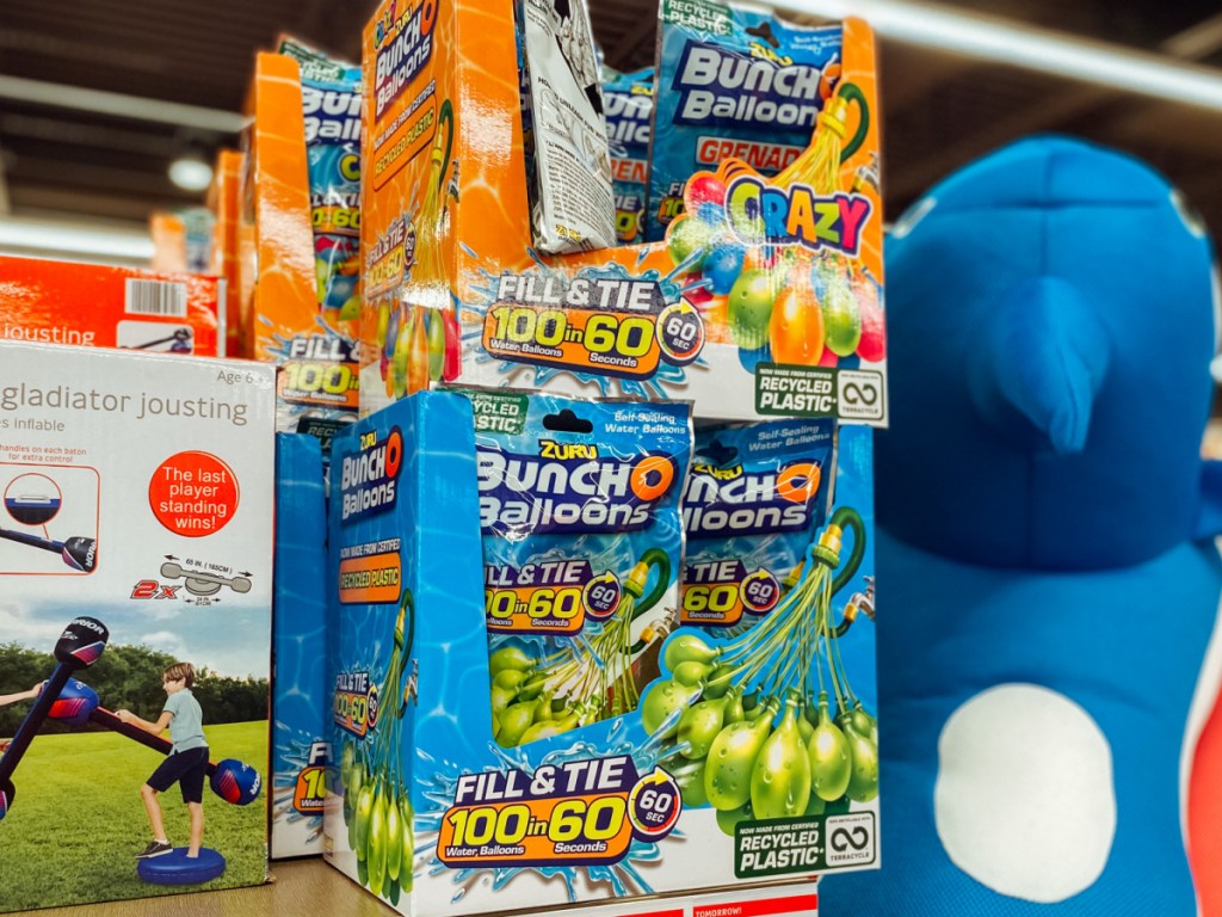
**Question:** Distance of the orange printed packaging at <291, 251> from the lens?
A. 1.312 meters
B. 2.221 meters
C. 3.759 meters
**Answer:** A.

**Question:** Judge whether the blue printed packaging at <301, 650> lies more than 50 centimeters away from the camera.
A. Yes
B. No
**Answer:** A.

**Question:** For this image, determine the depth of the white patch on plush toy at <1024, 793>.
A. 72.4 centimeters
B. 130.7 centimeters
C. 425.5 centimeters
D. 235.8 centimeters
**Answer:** B.

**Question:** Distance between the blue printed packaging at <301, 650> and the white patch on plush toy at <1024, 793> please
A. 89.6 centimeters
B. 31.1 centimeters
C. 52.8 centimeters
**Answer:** C.

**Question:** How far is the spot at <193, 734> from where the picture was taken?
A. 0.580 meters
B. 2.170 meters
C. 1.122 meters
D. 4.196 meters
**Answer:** C.

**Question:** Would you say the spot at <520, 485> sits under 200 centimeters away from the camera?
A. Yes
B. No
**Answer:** A.

